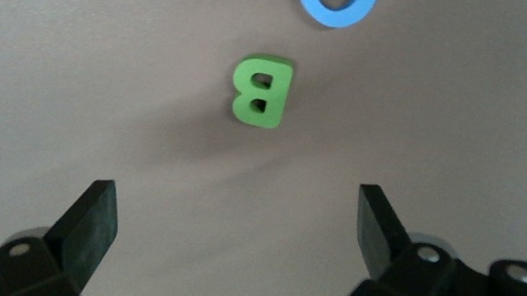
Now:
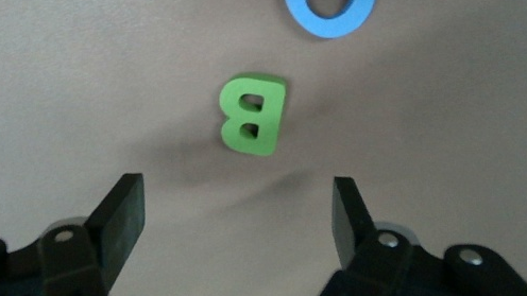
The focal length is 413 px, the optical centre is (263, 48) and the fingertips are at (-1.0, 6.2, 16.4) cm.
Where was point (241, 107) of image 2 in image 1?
[252, 85]
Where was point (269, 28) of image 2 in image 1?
[280, 15]
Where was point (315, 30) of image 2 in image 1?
[323, 20]
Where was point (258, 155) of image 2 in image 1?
[264, 128]
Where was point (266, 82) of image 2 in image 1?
[275, 63]
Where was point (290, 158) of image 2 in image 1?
[293, 130]
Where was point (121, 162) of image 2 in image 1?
[128, 138]
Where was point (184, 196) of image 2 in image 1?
[192, 166]
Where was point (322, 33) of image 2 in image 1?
[329, 23]
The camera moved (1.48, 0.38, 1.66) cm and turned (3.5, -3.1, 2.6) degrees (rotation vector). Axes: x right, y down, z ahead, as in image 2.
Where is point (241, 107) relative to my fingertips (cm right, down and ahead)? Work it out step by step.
Match in image 1: (252, 85)
Lens distortion: small
Corrected for the turn = (252, 85) rotated by (-3.5, 3.1, -2.6) degrees = (277, 111)
Disparity in x = 277 − 241 = 36 px
Pixels from centre = 277 − 263 = 14 px
Depth = (focal length × move right − pixels from centre × move ahead) / disparity = (413 × 1.48 − 14 × 1.66) / 36 = (611.24 − 23.24) / 36 = 588 / 36 = 16.3 cm
Right of the camera = (x − centre x) × depth / focal length = (241 − 263) × 16.3 / 413 = -0.9 cm
Down from the camera = (y − centre y) × depth / focal length = (107 − 48) × 16.3 / 413 = 2.3 cm
From the fingertips = (right, down, depth) − fingertips = (-0.9, 2.3, 16.3) − (-1.0, 6.2, 16.4) = (0.1, -3.9, -0.1) cm
Is that point where the fingertips would close? no
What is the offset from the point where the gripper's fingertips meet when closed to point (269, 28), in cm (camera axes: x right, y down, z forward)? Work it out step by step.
Match in image 1: (280, 15)
Lens distortion: small
Corrected for the turn = (280, 15) rotated by (-3.5, 3.1, -2.6) degrees = (301, 39)
Disparity in x = 301 − 269 = 32 px
Pixels from centre = 301 − 263 = 38 px
Depth = (focal length × move right − pixels from centre × move ahead) / disparity = (413 × 1.48 − 38 × 1.66) / 32 = (611.24 − 63.08) / 32 = 548.16 / 32 = 17.1 cm
Right of the camera = (x − centre x) × depth / focal length = (269 − 263) × 17.1 / 413 = 0.2 cm
Down from the camera = (y − centre y) × depth / focal length = (28 − 48) × 17.1 / 413 = -0.8 cm
From the fingertips = (right, down, depth) − fingertips = (0.2, -0.8, 17.1) − (-1.0, 6.2, 16.4) = (1.2, -7.0, 0.7) cm
Is that point where the fingertips would close? no
